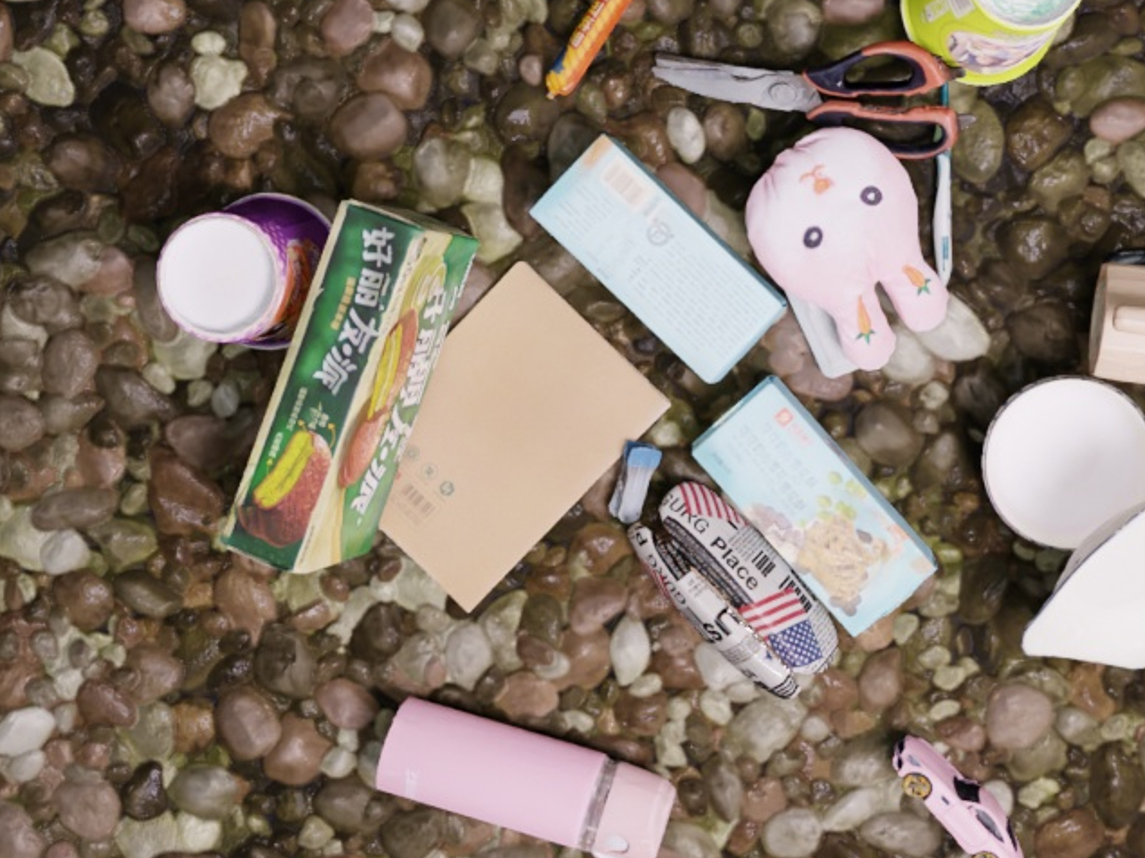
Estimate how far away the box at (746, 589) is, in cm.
113.9
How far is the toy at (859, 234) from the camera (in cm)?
110.9
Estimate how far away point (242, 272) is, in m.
1.065
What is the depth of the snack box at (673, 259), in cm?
113.0
